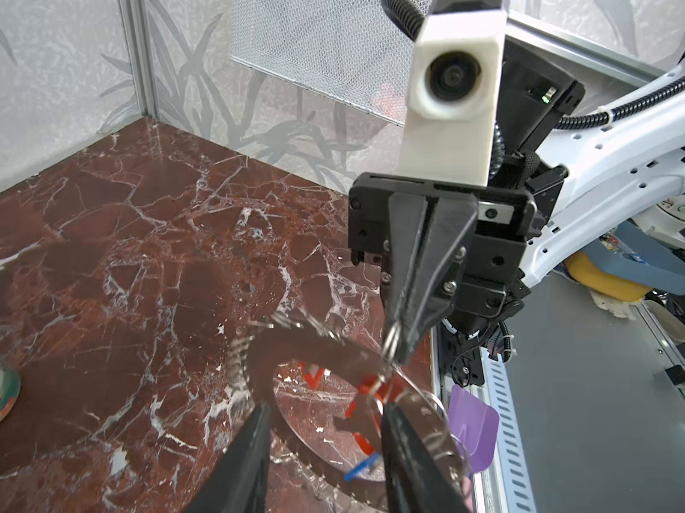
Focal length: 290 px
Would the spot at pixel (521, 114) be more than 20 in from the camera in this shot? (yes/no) no
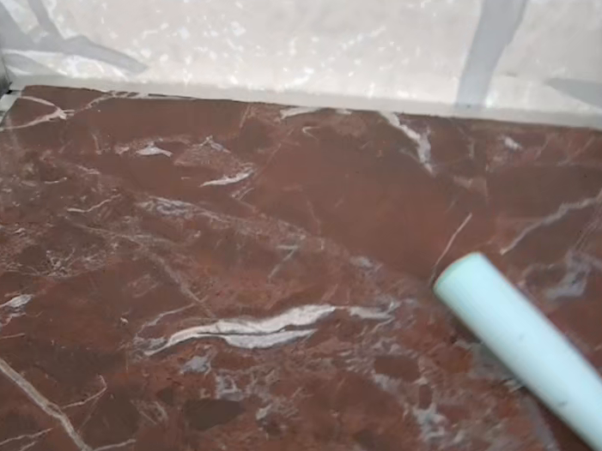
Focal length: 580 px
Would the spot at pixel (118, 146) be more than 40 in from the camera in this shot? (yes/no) no
